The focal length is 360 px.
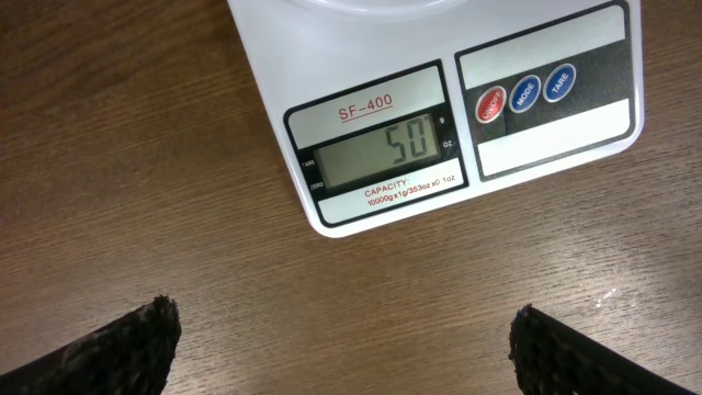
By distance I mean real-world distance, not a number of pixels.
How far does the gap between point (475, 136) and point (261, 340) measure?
0.152 m

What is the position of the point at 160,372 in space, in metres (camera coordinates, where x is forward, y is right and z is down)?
(0.093, -0.051, 0.046)

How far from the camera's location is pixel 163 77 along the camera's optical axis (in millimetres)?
169

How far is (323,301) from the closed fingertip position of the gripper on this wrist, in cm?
9.7

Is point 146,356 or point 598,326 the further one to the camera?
point 598,326

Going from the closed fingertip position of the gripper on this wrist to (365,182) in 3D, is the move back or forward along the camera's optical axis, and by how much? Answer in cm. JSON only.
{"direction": "forward", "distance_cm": 6.3}

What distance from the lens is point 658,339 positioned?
0.189m

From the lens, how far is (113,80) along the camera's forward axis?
0.556ft

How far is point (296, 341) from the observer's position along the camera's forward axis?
19.4cm

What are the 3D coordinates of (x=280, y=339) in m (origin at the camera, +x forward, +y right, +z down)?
(0.194, -0.039, 0.077)

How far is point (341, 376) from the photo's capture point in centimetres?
19.8

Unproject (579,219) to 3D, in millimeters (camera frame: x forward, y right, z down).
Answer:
(177, 114, 11)

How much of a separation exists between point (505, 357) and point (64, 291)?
0.243m

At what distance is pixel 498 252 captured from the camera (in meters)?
0.182

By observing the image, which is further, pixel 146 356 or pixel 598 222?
pixel 598 222

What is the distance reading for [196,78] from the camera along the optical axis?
168 mm

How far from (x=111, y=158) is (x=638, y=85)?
0.798ft

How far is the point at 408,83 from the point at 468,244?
3.41 inches

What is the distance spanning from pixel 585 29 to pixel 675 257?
0.418ft

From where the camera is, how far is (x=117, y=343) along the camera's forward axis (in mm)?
75

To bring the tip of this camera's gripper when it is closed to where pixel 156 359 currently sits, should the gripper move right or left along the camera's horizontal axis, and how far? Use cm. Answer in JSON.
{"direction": "left", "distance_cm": 4.9}

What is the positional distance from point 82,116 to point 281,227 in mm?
111

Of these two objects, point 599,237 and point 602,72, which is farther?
point 599,237

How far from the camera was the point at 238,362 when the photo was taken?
19.8cm

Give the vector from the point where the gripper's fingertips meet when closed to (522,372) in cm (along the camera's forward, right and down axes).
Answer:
(-0.1, 4.7, 1.3)

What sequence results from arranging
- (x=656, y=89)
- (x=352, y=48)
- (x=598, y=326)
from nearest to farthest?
(x=352, y=48), (x=656, y=89), (x=598, y=326)

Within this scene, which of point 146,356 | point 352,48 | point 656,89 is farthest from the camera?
point 656,89
